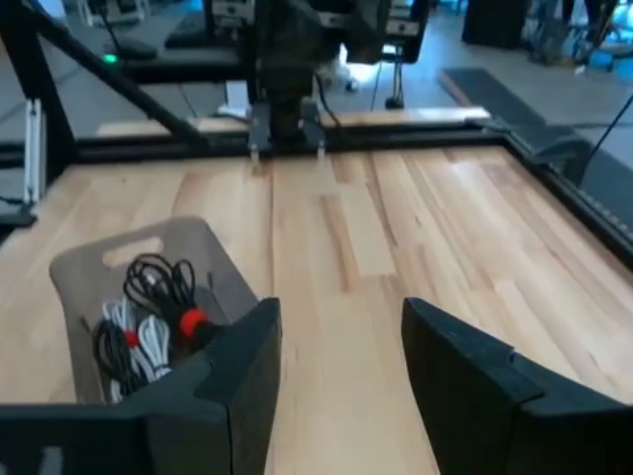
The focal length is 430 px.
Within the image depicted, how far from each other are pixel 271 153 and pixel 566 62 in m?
4.42

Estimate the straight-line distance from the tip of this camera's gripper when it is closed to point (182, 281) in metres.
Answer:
0.31

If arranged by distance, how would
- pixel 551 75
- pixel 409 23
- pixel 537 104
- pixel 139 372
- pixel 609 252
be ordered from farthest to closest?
pixel 551 75
pixel 537 104
pixel 609 252
pixel 409 23
pixel 139 372

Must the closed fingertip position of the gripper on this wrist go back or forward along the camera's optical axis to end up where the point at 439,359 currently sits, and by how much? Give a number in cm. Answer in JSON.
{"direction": "back", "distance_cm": 2.5}

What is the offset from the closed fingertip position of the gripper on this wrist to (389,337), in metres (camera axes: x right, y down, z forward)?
(0.059, 0.072, 0.284)

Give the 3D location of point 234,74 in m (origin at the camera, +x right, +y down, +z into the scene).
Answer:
(-0.186, -0.367, 0.963)

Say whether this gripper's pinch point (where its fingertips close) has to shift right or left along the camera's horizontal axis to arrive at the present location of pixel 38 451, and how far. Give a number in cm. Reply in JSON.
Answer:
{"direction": "left", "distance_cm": 3.1}

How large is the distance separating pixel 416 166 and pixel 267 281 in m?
0.34

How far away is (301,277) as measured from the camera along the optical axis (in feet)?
1.51

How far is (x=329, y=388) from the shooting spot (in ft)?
1.15

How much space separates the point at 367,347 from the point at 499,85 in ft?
12.34

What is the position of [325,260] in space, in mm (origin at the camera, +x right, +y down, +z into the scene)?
(9, 26, 485)

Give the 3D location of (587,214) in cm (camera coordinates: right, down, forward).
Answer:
(33.5, -2.9, 53.4)

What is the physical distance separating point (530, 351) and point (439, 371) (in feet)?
1.14

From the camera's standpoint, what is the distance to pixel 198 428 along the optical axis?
4.6 centimetres

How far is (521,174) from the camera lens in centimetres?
64.8

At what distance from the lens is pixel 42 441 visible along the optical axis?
34 mm

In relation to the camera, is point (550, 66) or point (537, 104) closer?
point (537, 104)

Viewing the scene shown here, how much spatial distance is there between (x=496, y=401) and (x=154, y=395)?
0.05 meters

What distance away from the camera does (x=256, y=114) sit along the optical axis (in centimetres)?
77.0

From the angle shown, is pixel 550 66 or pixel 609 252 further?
pixel 550 66

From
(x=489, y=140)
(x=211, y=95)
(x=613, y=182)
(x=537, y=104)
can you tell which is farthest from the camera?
(x=537, y=104)

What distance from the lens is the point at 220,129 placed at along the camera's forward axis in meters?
0.75

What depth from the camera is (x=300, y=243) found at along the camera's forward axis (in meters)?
0.51

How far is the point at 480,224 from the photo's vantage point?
54.1 cm

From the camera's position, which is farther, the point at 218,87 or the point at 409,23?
the point at 218,87

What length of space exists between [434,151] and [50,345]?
600 mm
